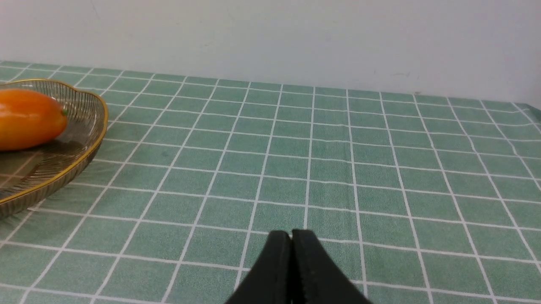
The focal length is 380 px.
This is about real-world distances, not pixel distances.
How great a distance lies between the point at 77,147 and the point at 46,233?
121mm

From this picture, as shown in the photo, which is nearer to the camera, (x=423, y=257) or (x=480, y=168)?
(x=423, y=257)

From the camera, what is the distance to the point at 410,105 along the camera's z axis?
529mm

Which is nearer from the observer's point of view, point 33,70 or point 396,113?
point 396,113

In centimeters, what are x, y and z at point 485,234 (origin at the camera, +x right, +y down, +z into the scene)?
(18.8, 7.2, 33.3)

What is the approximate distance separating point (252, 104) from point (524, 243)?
34.2cm

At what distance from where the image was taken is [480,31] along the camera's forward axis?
49.4 centimetres

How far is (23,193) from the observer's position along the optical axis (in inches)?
12.32

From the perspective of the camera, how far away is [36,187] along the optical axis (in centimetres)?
31.9

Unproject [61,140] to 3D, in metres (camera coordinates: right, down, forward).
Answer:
(-0.227, -0.013, 0.427)

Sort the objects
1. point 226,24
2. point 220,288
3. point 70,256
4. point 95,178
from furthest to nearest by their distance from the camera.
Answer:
point 226,24 → point 95,178 → point 70,256 → point 220,288

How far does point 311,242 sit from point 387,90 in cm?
49.6

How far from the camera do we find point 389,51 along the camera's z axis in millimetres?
526

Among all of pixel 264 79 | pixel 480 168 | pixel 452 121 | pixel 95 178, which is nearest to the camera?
pixel 95 178

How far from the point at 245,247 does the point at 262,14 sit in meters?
0.332

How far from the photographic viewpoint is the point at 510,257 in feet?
1.025

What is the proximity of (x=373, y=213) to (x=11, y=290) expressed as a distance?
0.292 meters

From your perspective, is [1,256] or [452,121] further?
[452,121]

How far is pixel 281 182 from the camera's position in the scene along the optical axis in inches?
15.13

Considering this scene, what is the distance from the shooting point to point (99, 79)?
1.845 ft

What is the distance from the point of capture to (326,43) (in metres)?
0.529

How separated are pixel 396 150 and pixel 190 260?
0.261 m

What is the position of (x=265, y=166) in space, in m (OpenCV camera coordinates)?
(-0.005, 0.016, 0.405)
